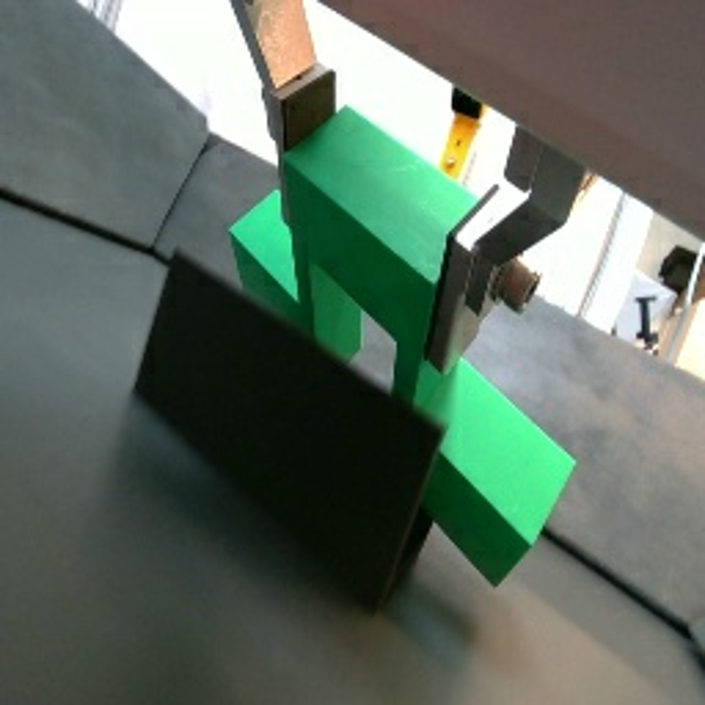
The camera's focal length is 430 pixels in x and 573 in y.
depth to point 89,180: 0.428 metres
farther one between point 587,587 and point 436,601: point 587,587
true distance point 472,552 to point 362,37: 0.606 metres
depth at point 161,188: 0.521 metres
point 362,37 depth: 0.620 metres
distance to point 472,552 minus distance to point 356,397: 0.029 metres
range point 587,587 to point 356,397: 0.223 metres
